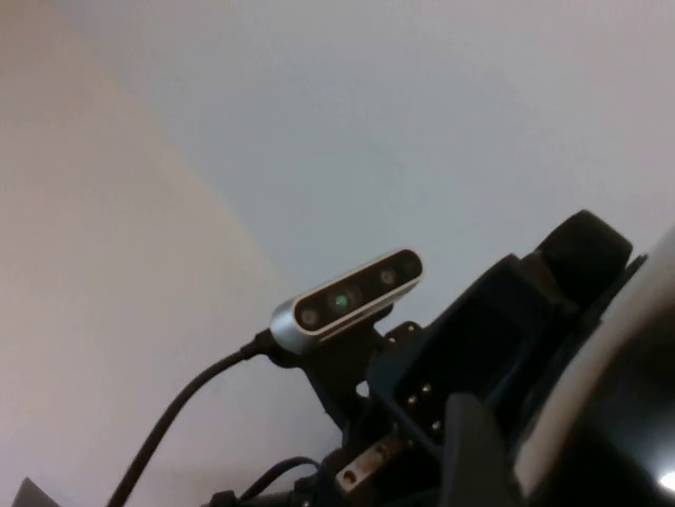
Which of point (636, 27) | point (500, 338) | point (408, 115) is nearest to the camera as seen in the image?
point (500, 338)

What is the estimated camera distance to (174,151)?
2.604 ft

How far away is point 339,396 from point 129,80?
0.655 m

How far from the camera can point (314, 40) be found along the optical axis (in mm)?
745

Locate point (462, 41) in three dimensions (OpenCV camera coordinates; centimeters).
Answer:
(13.1, -23.2, 66.3)

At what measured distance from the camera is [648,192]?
2.125 ft

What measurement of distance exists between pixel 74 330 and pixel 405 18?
1.637 ft

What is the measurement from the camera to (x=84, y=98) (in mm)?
766

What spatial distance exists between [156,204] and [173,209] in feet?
0.068

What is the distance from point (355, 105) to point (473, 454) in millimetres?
700

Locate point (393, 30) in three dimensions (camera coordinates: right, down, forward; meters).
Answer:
(0.063, -0.257, 0.697)

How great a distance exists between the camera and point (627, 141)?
24.83 inches

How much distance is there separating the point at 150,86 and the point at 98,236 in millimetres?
192

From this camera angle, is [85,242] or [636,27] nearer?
[636,27]

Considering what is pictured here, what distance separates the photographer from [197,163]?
79.6 cm

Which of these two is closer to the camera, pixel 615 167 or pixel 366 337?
pixel 366 337

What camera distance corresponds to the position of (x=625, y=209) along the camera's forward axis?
0.668 m

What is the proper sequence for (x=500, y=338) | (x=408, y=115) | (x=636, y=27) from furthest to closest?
(x=408, y=115), (x=636, y=27), (x=500, y=338)

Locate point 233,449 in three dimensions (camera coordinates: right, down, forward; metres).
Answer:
(-0.114, 0.204, 0.719)

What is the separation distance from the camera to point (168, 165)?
0.791 meters

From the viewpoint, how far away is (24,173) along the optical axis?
0.735 m

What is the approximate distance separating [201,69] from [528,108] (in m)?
0.384
